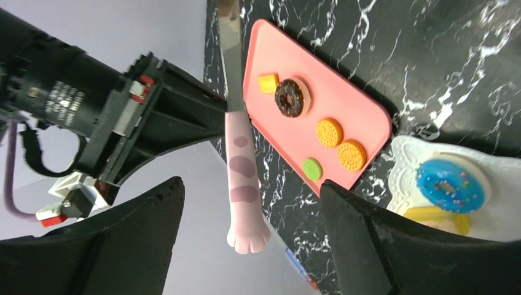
Turning the camera which way, right or left, would succeed in moving the blue doughnut toward the centre of the frame?
1: left 2: right
2
If only the right half of the picture were blacked out, would the blue doughnut be mostly blacked out too?
1: yes 2: no
1
